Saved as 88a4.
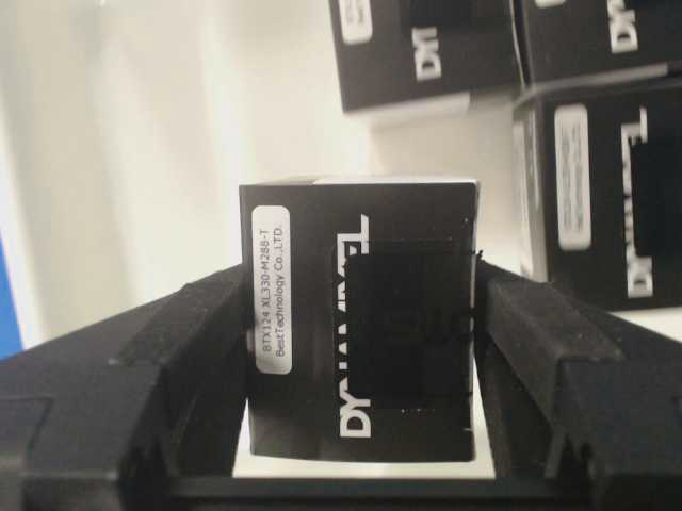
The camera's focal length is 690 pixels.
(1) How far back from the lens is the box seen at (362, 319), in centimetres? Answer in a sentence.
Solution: It's 13.5cm away.
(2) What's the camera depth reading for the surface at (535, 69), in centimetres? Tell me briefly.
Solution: Around 17.3cm.
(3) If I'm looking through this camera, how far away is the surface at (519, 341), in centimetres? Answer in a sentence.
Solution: Its depth is about 10.8cm.
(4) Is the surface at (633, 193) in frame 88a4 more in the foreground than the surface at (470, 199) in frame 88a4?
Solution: No.
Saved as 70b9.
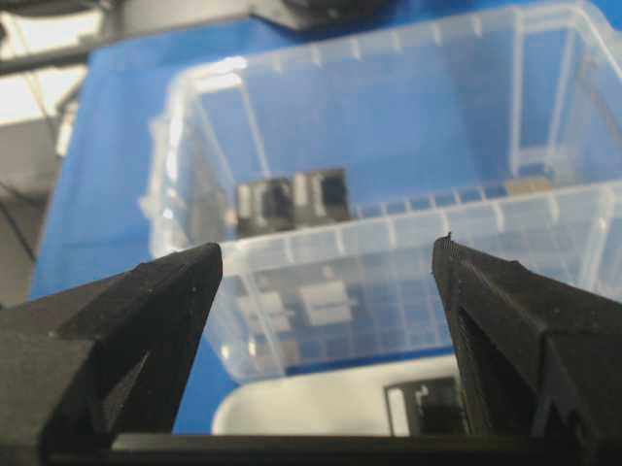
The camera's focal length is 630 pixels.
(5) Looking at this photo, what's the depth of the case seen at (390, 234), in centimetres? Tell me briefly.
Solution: Looks like 36.0cm.
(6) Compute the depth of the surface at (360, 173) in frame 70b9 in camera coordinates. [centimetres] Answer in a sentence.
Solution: The camera is 58.5cm from the surface at (360, 173) in frame 70b9.
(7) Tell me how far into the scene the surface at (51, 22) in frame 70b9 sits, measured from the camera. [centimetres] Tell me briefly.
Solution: Somewhere near 97.8cm.
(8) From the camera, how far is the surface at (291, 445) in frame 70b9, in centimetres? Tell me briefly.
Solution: Depth: 7.5cm.
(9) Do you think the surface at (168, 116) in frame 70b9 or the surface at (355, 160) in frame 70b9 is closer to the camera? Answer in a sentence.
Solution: It's the surface at (168, 116) in frame 70b9.
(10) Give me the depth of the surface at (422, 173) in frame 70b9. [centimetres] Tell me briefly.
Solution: Roughly 58.2cm.
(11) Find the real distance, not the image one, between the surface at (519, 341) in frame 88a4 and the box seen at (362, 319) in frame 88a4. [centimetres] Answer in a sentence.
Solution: I'd say 3.6cm.
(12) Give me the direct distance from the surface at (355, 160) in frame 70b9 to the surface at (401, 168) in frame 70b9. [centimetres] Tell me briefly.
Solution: About 4.4cm, straight-line.
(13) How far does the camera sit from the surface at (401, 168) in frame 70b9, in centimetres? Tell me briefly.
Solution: Maybe 58.2cm.
